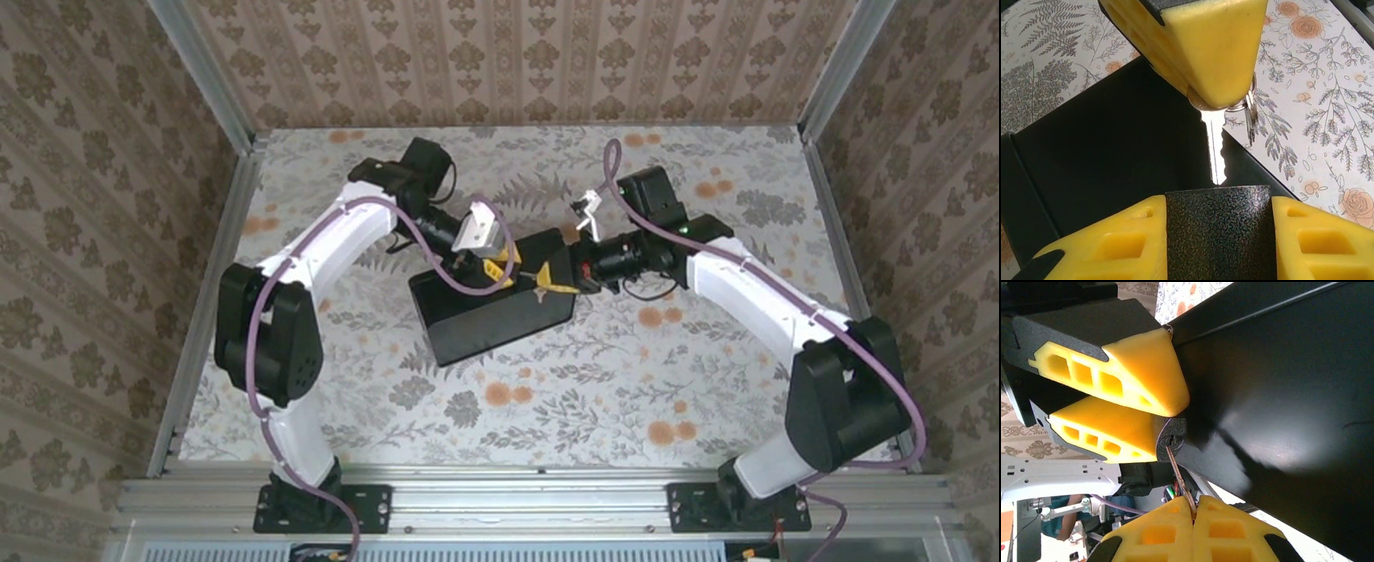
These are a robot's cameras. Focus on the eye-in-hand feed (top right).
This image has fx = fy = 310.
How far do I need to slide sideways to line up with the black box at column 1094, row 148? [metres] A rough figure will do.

left 0.05 metres

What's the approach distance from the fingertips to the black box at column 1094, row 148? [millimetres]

31 millimetres

